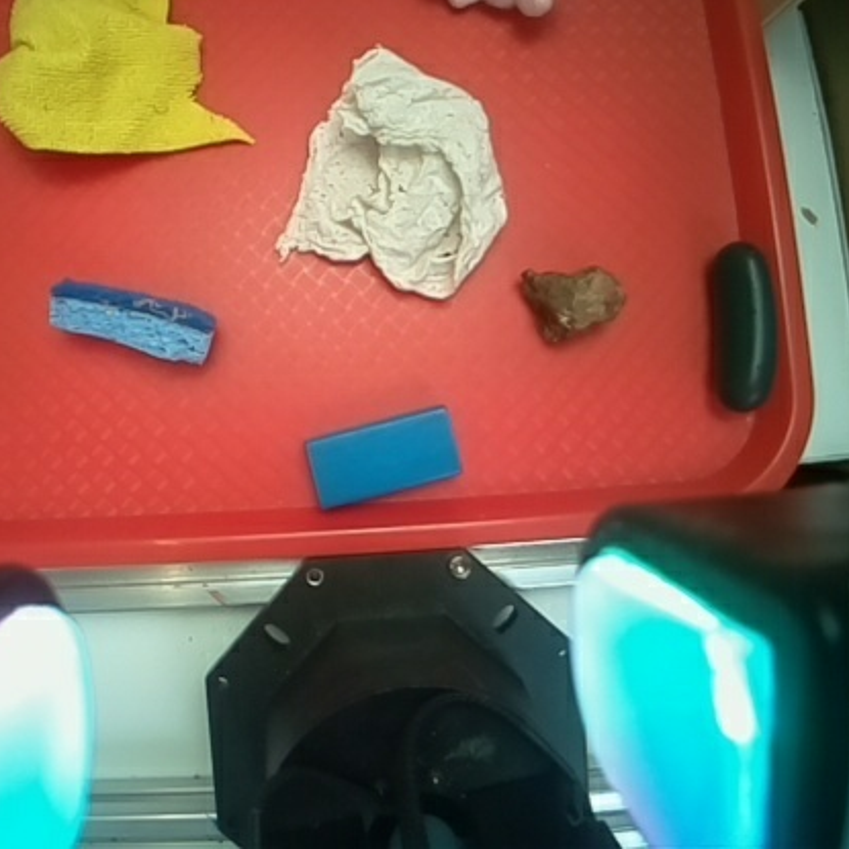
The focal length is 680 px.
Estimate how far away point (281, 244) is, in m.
0.290
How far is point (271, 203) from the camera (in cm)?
29.3
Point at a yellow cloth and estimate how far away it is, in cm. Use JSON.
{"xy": [107, 64], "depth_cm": 27.2}
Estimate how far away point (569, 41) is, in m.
0.300
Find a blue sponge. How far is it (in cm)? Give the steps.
Pixel: (131, 320)
Edge pixels: (126, 346), (138, 294)
Size in the image = √((138 − 126)² + (346 − 294)²) = 53 px
Actual size ≈ 2.1 cm
Distance from the camera = focal length × actual size / size in the image = 680 × 2.1 / 53 = 26.9 cm
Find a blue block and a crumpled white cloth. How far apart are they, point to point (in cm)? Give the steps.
Blue block: at (385, 457), depth ≈ 27.2 cm
Crumpled white cloth: at (401, 174), depth ≈ 27.6 cm
Difference across the image ≈ 11.5 cm
Depth difference = 27.6 − 27.2 = 0.4 cm
Straight-line distance = √(difference across the image² + depth difference²) = √(11.5² + 0.4²) = 11.5 cm
